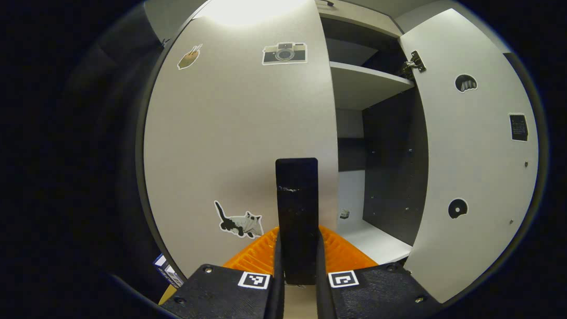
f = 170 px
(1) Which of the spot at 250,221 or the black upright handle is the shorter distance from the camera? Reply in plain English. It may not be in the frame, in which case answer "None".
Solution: The nearer one is the black upright handle.
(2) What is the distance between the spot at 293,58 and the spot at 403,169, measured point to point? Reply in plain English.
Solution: I'd say 35.7 cm.
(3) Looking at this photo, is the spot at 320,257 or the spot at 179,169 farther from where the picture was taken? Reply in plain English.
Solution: It's the spot at 179,169.
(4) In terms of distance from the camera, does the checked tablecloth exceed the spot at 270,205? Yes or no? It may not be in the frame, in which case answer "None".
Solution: None
